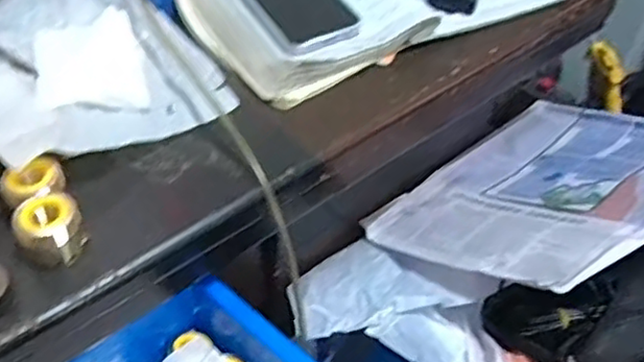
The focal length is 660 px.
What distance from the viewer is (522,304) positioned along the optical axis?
64.0cm

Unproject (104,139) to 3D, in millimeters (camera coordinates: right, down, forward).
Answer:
(-161, -30, 475)

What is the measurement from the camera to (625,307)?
62.2cm

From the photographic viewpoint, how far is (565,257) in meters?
0.590

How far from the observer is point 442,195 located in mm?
771

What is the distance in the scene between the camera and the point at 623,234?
60.6cm

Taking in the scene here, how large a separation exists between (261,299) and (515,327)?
0.247m

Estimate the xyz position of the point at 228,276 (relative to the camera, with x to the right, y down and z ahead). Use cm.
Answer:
(-10.1, 10.1, 67.5)

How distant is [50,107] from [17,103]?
0.082ft

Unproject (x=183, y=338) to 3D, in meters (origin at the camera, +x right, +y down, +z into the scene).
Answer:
(-0.119, 0.133, 0.537)

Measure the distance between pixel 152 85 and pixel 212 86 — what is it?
1.93 inches

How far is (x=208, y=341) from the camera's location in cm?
52.3

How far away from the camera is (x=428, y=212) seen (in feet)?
2.453

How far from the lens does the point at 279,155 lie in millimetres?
538

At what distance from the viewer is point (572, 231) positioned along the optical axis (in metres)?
0.626
